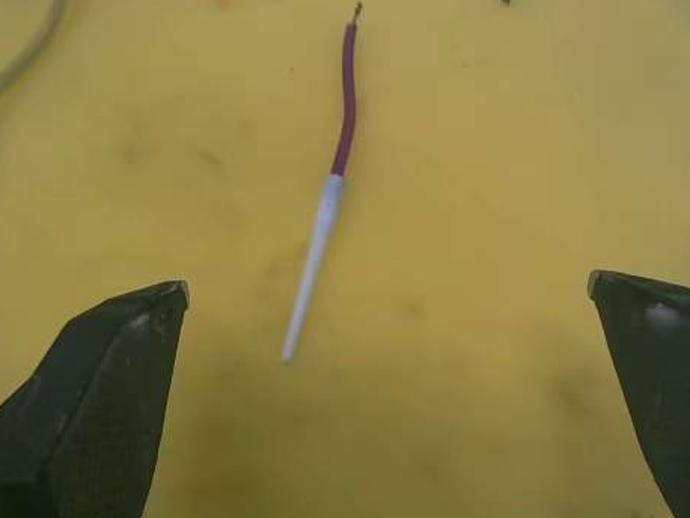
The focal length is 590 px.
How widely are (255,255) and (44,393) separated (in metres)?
0.070

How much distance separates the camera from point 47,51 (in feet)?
0.482

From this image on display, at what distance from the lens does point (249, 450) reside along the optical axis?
0.111 meters

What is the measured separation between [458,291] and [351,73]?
6.6 centimetres

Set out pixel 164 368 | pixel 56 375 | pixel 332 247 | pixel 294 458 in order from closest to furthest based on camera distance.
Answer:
pixel 56 375 → pixel 164 368 → pixel 294 458 → pixel 332 247

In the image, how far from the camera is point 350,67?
0.157 meters

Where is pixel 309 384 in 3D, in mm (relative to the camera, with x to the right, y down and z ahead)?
(-7, 26, 121)

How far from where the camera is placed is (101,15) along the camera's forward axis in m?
0.154

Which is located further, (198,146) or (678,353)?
(198,146)

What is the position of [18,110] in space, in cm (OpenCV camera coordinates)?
(-7.9, -3.6, 13.8)

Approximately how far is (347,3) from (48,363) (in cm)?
13.9

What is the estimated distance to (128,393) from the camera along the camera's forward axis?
7.6 cm

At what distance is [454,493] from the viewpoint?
0.115 metres

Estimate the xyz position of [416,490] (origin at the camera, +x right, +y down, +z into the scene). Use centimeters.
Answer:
(1.4, 4.5, 11.5)

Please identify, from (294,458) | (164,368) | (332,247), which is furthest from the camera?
(332,247)

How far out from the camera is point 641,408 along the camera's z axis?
0.088 meters

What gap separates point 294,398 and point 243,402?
1.0 centimetres

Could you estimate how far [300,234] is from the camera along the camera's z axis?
13.6 cm

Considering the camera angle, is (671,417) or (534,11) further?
(534,11)

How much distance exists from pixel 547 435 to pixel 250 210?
80 millimetres

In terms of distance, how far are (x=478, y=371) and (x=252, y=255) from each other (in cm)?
5.6

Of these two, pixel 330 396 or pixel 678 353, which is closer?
pixel 678 353

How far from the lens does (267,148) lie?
0.145m
